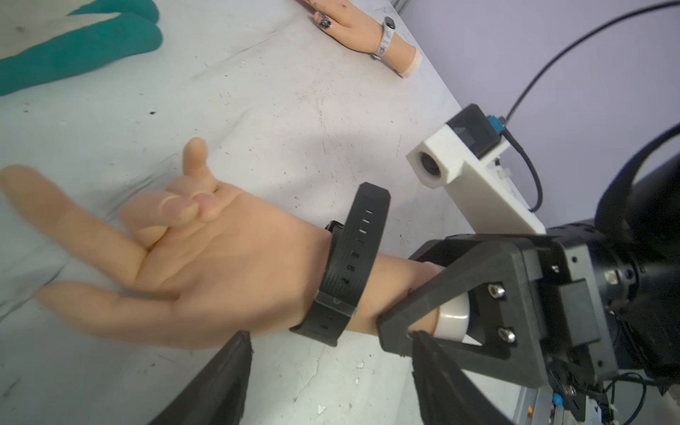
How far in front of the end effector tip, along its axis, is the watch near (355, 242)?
approximately 40 millimeters
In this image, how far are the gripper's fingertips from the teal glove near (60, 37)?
approximately 234 millimeters
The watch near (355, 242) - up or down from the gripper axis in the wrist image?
up
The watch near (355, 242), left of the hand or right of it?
right
